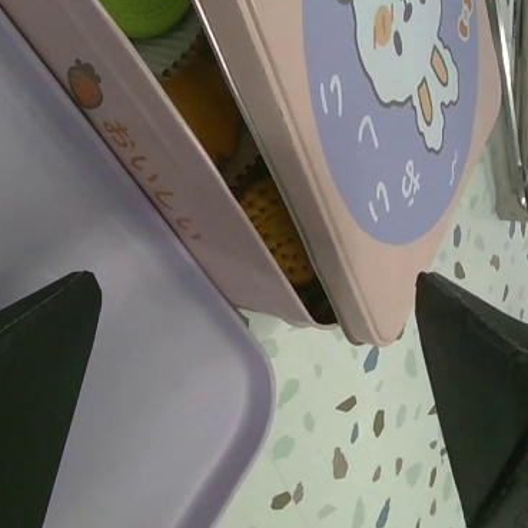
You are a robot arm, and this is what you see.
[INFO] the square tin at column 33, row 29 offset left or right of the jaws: left: 64 mm
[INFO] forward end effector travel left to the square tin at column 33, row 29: 61 mm
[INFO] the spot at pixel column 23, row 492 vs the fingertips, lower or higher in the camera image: lower
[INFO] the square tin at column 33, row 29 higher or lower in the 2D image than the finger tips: higher
